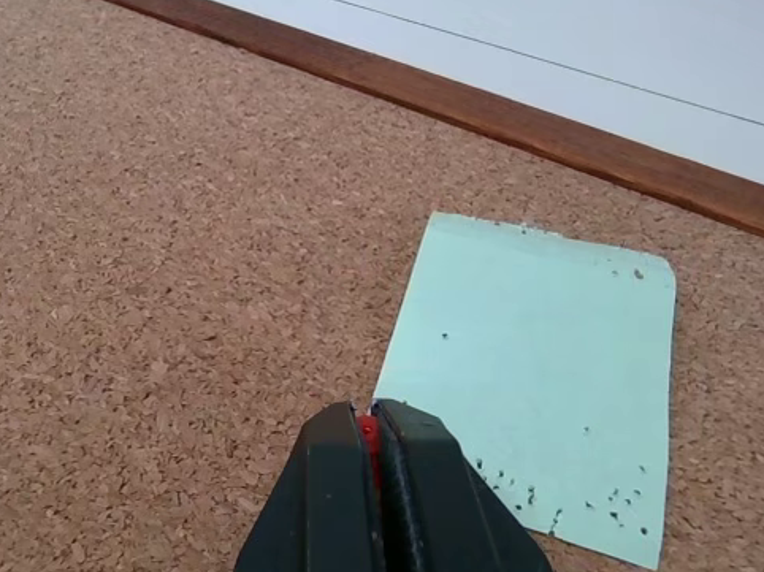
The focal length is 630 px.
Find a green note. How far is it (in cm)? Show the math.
Pixel: (541, 381)
Endpoints: (386, 353), (668, 415)
Size in the image = √((668 − 386)² + (415 − 353)²) = 289 px
True size ≈ 5.2 cm
Depth = focal length × true size / size in the image = 630 × 5.2 / 289 = 11.3 cm
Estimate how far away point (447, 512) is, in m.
0.070
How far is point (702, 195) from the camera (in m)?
0.150
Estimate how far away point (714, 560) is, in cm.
9.7
